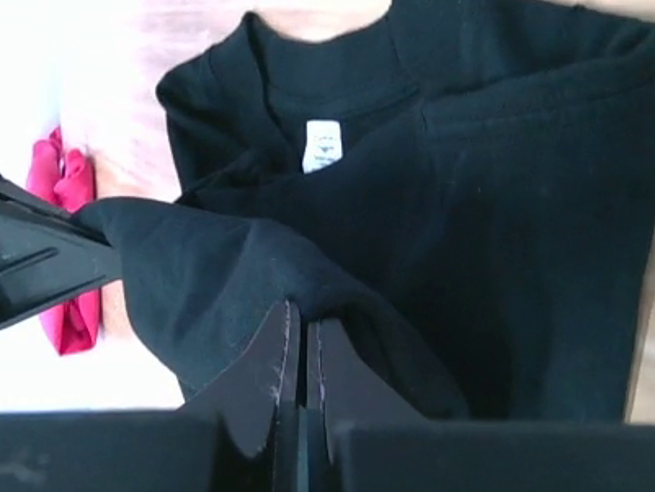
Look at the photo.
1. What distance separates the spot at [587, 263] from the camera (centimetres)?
~16.6 cm.
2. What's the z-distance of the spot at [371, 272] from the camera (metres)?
~0.216 m.
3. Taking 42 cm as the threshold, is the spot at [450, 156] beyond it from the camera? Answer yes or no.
No.
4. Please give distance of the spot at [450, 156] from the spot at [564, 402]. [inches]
~3.0 in.
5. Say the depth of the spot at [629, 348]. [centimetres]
~16.5 cm.
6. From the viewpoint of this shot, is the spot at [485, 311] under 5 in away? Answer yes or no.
No.
